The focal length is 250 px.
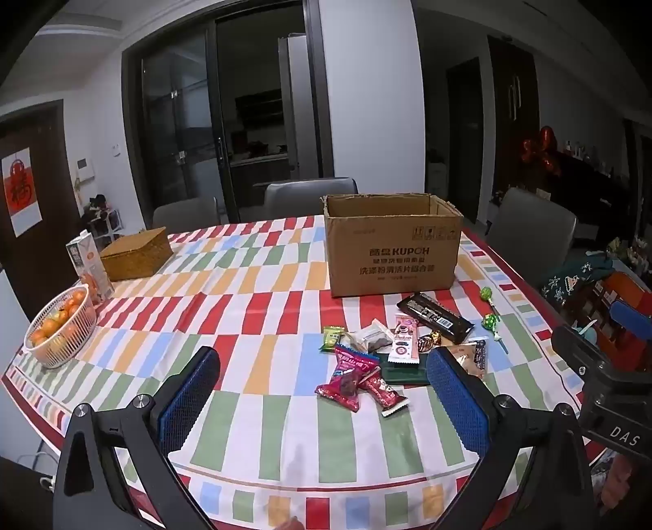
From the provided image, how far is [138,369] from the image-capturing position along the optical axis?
1.040ft

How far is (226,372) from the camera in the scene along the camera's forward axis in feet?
1.061

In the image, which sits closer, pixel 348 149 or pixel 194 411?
pixel 194 411

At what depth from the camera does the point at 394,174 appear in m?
1.463

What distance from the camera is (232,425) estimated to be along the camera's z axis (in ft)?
0.823

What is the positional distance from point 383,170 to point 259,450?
5.159ft

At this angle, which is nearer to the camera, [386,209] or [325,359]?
[325,359]

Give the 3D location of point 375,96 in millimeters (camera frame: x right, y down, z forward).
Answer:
(319, -1085, 1197)

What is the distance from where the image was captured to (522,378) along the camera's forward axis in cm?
24.9

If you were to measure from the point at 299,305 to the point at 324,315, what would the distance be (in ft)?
0.176

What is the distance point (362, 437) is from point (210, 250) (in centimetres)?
64.6

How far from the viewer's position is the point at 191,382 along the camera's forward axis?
7.8 centimetres

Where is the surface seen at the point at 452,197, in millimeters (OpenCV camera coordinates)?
(1910, -1172, 3193)

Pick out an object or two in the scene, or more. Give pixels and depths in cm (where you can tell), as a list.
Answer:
- woven box (136, 252): 55.4 cm
- dark brown bar (434, 318): 36.1 cm
- pink stick pack (404, 340): 32.0 cm
- juice carton (87, 261)
- open cardboard box (393, 248): 39.5 cm

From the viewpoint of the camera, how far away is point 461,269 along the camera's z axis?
499 millimetres

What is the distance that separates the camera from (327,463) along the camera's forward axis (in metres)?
0.210

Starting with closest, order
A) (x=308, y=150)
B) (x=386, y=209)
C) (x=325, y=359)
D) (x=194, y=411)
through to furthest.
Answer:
(x=194, y=411)
(x=325, y=359)
(x=386, y=209)
(x=308, y=150)

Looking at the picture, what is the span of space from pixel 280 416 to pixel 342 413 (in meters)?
0.074
